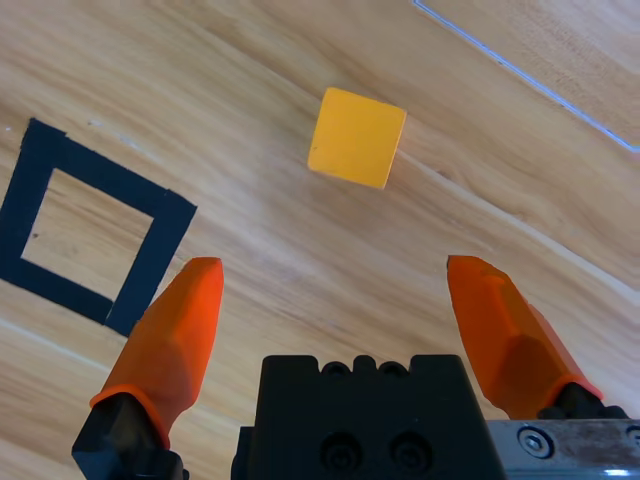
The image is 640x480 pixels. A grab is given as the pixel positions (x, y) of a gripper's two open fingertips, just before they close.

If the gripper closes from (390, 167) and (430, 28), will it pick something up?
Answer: No

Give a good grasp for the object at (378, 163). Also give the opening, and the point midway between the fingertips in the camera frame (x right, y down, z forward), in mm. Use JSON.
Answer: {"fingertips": [[295, 123], [405, 154]], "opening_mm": 61, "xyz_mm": [17, -59, 211]}

